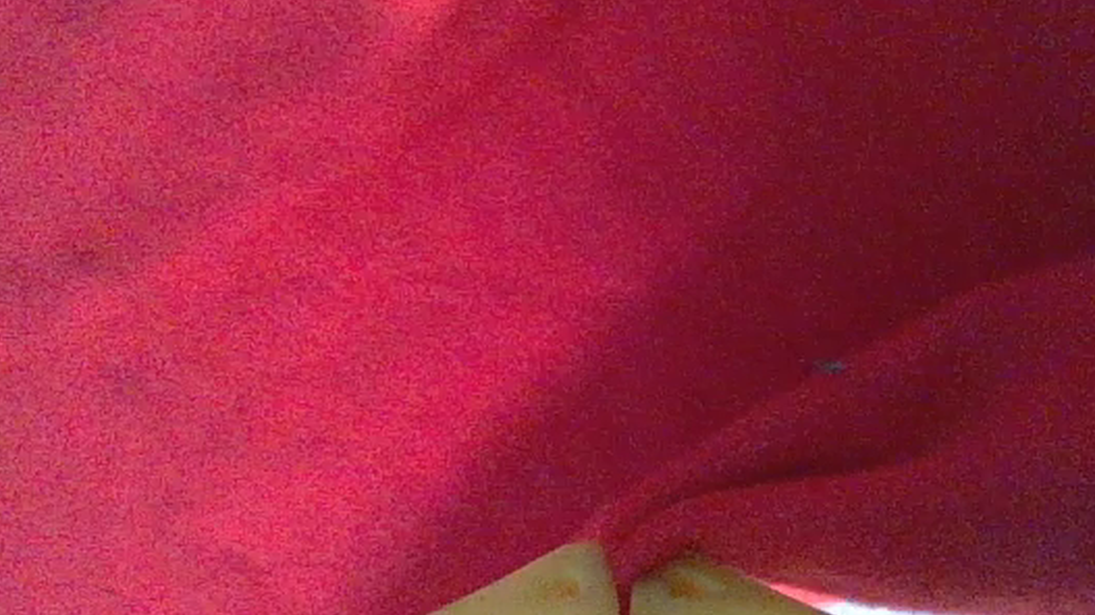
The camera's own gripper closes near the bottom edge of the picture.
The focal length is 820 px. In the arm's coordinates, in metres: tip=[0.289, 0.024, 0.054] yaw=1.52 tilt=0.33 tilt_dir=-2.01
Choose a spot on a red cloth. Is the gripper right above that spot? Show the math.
Red cloth: at (453, 154)
Spot straight below the gripper: (704, 425)
Error right in the picture ≈ -0.041 m
Error up in the picture ≈ 0.041 m
Picture right, in the arm's axes = (cos(yaw), sin(yaw)) = (cos(1.52), sin(1.52)) = (0.051, 0.999)
Picture up, in the arm's axes = (-sin(yaw), cos(yaw)) = (-0.999, 0.051)
Move = error right * picture right + error up * picture up = -0.041 * (0.051, 0.999) + 0.041 * (-0.999, 0.051) = (-0.043, -0.039) m
Target = tip + move = (0.289, 0.024) + (-0.043, -0.039) = (0.246, -0.015) m
Distance to move = sqrt((-0.043)^2 + (-0.039)^2) = 0.058 m
Lined up (within 0.02 m)? 0.058 >= 0.02, so no
